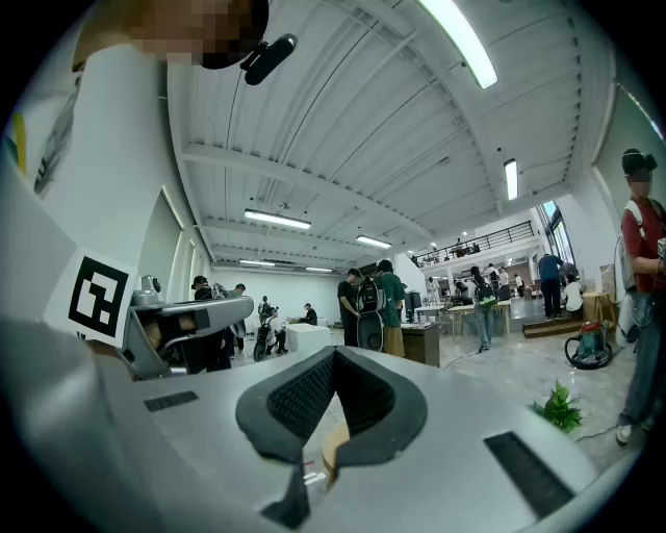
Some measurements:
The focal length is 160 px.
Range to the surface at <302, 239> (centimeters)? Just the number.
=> 397.8
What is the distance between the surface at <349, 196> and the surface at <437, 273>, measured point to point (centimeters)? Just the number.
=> 563.9
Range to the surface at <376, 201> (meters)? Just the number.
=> 2.728
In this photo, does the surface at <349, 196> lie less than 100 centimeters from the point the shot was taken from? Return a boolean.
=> false
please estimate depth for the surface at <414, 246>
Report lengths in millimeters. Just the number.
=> 4473
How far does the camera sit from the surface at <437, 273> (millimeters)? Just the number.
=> 5940
